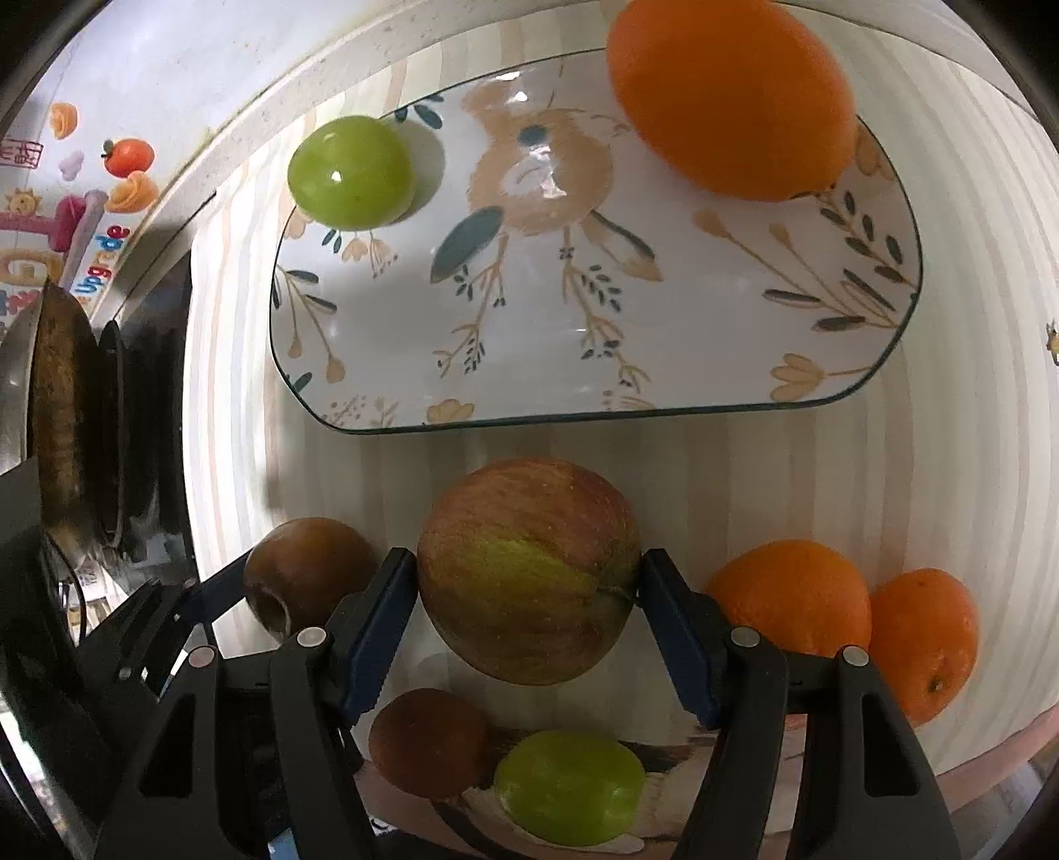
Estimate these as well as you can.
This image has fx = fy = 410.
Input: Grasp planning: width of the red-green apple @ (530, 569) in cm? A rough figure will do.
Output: 6 centimetres
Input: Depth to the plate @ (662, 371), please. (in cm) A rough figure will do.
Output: 12 centimetres
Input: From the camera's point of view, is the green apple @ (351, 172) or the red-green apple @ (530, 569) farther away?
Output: the green apple
